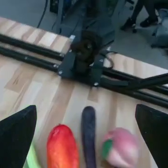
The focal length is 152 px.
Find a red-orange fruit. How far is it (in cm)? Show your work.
Location: (63, 147)
Edges: (46, 146), (76, 146)
Size in the image = 76 - 46 = 30 px
Real size ≈ 5.8 cm
Distance from the camera = focal length * real size / size in the image = 152 * 5.8 / 30 = 29.4 cm
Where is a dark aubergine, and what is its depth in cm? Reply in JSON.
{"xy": [88, 133], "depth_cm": 33.5}
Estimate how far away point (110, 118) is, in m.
0.401
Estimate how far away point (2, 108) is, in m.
0.369
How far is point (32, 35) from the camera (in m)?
0.572
